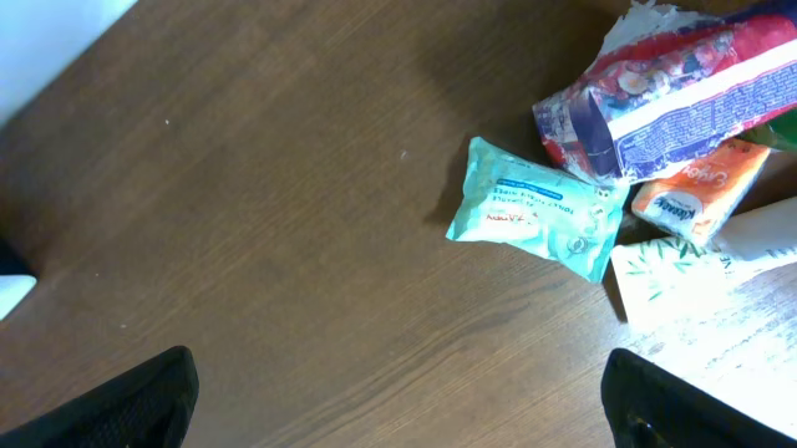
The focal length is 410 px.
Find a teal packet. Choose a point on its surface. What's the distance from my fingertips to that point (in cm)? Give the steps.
Where the fingertips would meet: pixel (394, 370), depth ≈ 9.5 cm
Teal packet: pixel (529, 209), depth ≈ 30.4 cm
Forward = object depth − fingertip depth = 30.4 − 9.5 = 20.9 cm
Right of the fingertips ≈ 10.2 cm
Down from the fingertips ≈ -4.5 cm
Total distance = √(forward² + right² + down²) = √(20.9² + 10.2² + (-4.5)²) = 23.7 cm
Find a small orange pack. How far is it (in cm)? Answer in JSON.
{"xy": [688, 203], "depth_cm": 28.0}
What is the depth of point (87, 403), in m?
0.066
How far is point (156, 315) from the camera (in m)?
0.380
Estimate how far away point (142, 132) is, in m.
0.371
